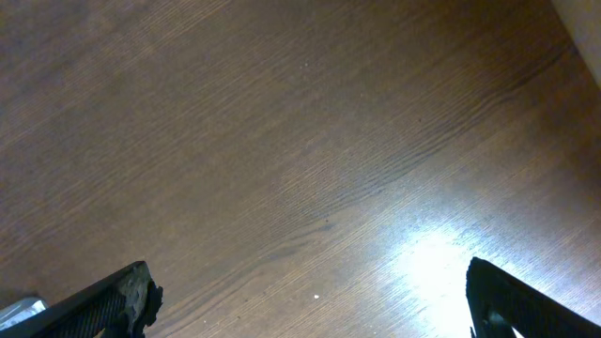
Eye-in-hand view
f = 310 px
Query: Which object has the greater depth, the point at (498,299) or the point at (316,264)?
A) the point at (498,299)
B) the point at (316,264)
Result: B
Query: 47 cm — is the point at (180,33) closer than that to the camera?
A) No
B) Yes
Result: B
Query: Range to the point at (53,81)?
A) 55.7 cm
B) 32.7 cm
Result: B
Query: What's the depth of the point at (318,243) in this frame?
A) 57.3 cm
B) 35.4 cm
C) 92.9 cm
Result: B
Query: is the point at (443,274) further away than 90 cm from cam
A) No
B) Yes
Result: A
